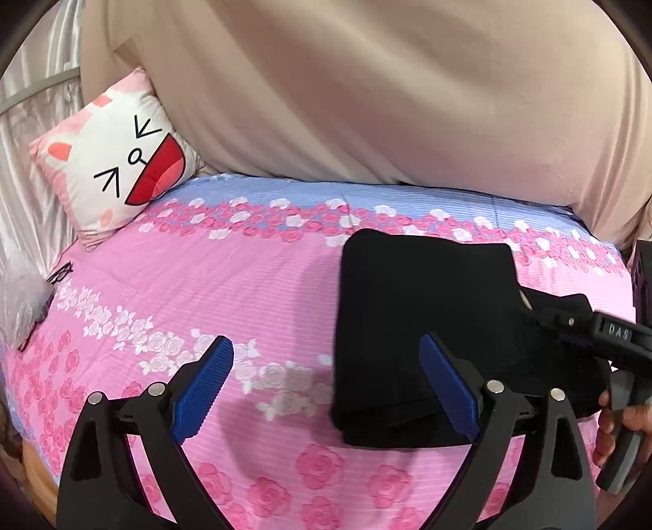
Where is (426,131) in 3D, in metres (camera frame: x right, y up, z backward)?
(0.162, 0.212, -0.336)

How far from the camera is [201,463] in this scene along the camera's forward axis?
0.142 m

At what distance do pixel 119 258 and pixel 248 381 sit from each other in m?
0.360

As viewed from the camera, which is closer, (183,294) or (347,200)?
(183,294)

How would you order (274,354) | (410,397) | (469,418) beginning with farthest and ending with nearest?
(274,354), (410,397), (469,418)

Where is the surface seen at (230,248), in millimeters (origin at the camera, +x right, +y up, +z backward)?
(-140, 25, -357)

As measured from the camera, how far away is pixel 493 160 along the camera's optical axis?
337 millimetres

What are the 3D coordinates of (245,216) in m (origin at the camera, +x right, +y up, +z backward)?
(-0.140, 0.087, -0.426)

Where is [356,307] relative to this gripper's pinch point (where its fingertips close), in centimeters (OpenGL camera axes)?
(2.8, -0.1, -8.1)

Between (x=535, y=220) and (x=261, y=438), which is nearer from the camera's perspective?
(x=261, y=438)

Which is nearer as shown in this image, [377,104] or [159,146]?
[377,104]

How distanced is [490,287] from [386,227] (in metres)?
0.204

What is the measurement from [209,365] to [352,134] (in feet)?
1.369

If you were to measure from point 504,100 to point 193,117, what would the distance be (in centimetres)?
59.9

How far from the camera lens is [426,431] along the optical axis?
143 millimetres

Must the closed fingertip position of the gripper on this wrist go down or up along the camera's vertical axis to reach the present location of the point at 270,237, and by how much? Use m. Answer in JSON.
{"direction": "up", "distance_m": 0.077}

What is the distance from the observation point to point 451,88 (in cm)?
26.2

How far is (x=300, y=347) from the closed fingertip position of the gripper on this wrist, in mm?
116

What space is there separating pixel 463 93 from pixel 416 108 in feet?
0.265

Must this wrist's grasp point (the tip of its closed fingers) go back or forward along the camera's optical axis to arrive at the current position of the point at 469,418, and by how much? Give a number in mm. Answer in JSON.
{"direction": "back", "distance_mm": 70}

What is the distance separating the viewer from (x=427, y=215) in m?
0.416

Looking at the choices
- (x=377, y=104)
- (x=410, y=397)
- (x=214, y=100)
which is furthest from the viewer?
(x=214, y=100)

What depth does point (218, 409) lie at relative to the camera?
0.183 meters

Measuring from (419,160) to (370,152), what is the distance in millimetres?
92

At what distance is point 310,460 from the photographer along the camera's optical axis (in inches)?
6.04

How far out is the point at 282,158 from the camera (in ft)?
1.580

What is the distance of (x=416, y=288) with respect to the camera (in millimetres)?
219
